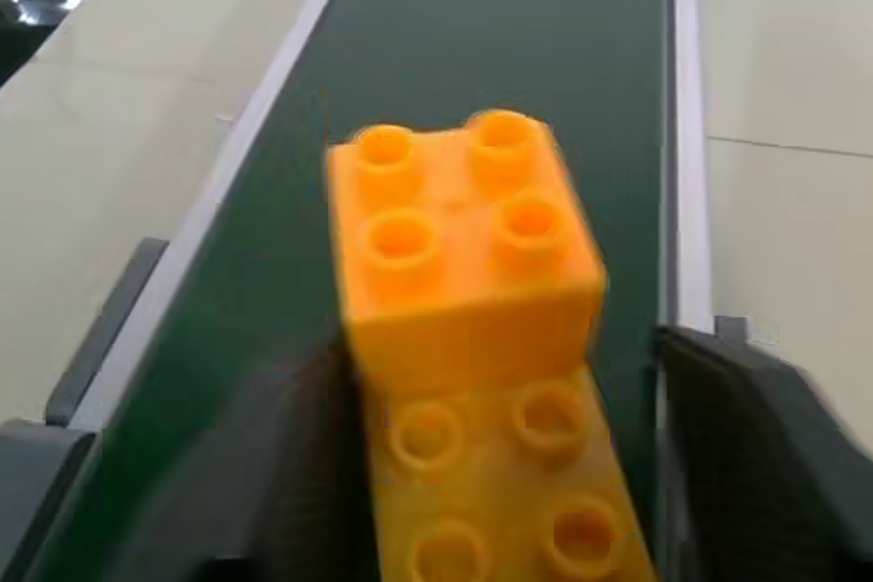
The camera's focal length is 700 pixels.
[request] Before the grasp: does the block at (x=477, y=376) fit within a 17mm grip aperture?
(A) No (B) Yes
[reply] (A) No
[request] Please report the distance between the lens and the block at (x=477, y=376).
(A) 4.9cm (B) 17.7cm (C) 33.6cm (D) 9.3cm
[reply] (D) 9.3cm
